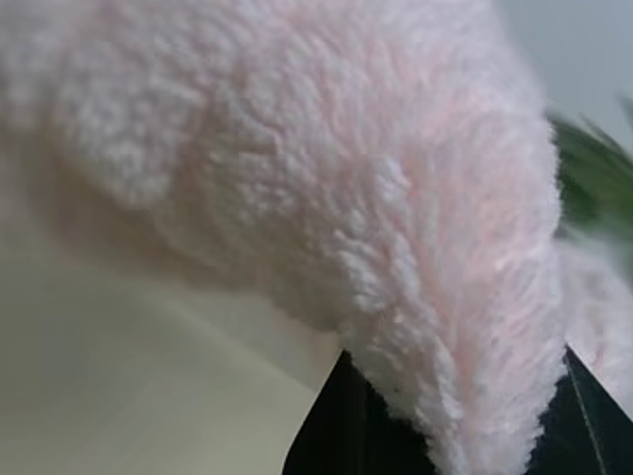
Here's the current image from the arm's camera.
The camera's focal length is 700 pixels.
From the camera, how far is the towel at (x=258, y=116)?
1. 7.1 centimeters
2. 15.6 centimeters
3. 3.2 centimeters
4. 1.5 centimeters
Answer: 1
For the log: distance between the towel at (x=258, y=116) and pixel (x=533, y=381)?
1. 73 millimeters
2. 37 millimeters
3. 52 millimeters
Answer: 2
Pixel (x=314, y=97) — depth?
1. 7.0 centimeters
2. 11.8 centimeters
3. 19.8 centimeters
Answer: 1
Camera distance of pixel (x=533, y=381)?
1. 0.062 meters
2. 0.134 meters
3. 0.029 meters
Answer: 1
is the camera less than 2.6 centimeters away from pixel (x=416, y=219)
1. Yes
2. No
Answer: 2
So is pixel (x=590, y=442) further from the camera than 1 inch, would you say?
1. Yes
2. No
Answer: 1
